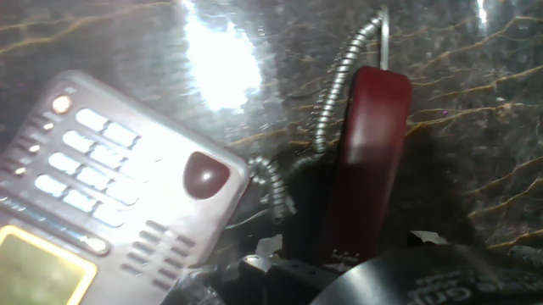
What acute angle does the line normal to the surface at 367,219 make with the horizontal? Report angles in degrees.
88 degrees
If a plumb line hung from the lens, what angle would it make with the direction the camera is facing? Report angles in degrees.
8 degrees
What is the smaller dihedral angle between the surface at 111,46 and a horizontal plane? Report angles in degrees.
0 degrees
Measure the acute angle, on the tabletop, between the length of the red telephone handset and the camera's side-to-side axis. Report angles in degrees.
77 degrees
